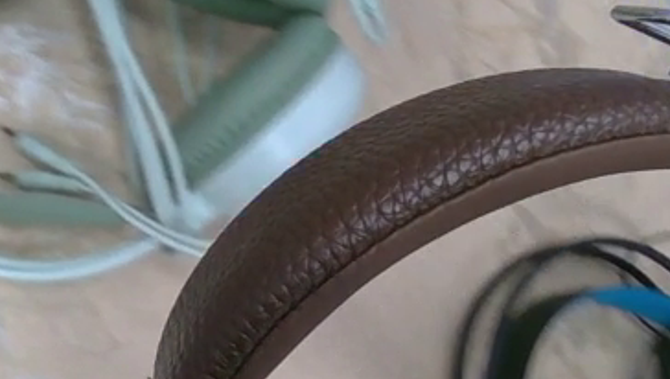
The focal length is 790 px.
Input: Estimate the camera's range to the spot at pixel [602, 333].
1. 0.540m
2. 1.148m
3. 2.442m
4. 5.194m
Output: 1.
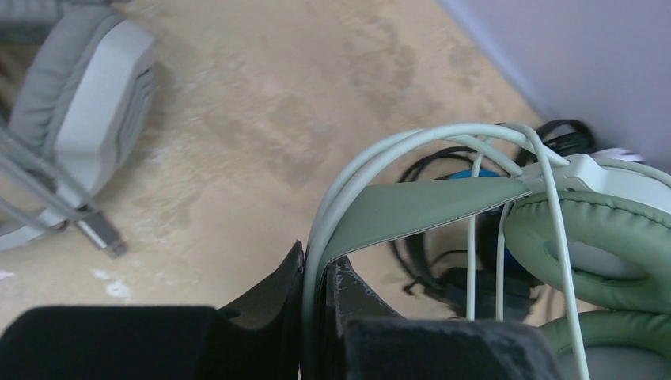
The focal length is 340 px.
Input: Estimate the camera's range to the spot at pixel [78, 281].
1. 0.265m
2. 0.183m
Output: 1.
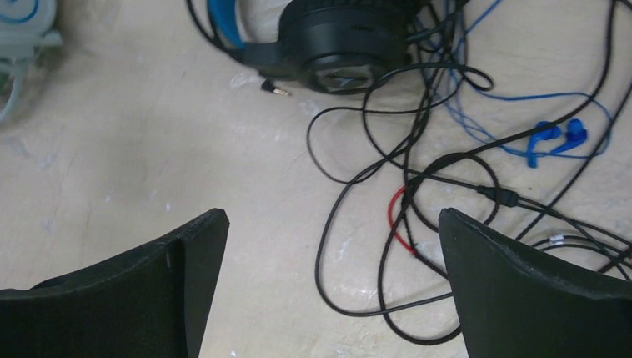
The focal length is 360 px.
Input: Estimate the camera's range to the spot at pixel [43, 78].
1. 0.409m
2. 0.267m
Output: 1.
